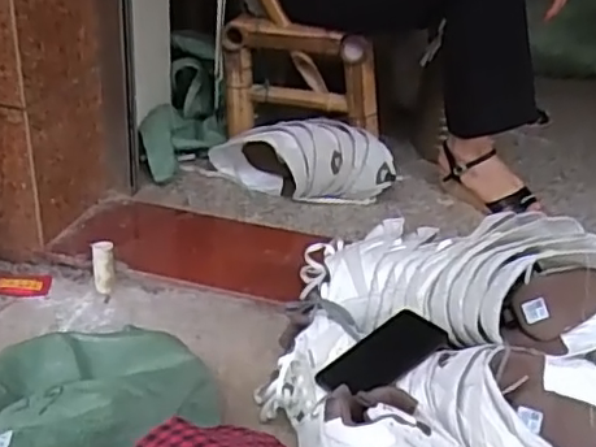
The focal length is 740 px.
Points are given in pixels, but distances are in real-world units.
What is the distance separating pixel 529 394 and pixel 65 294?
0.690m

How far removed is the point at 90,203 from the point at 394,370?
2.212 ft

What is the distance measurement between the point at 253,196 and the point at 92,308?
388 mm

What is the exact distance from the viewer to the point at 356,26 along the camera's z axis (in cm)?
136.7

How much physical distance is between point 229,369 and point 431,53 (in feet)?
2.478

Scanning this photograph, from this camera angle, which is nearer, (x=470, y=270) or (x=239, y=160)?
(x=470, y=270)

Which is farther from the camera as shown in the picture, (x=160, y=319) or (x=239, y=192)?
(x=239, y=192)

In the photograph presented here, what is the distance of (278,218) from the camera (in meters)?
1.321

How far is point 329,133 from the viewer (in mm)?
1323

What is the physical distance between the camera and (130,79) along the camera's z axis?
4.158ft

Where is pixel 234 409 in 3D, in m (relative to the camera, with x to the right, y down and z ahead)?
(-0.085, 0.248, 0.982)

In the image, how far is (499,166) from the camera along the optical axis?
1363 millimetres

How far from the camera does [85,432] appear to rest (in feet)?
1.910

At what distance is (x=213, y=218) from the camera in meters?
1.324

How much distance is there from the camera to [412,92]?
65.67 inches

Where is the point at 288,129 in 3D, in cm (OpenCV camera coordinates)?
(-1.6, -16.9, 132.3)

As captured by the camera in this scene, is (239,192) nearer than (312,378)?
No

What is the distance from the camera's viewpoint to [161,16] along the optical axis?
1464 mm

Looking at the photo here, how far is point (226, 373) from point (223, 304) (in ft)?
0.418

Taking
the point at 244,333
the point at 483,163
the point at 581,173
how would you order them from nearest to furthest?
1. the point at 244,333
2. the point at 483,163
3. the point at 581,173

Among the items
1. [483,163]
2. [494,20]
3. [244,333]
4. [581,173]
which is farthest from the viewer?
[581,173]

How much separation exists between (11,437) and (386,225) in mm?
652

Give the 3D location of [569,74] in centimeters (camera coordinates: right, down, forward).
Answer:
(71.9, -39.4, 197.9)
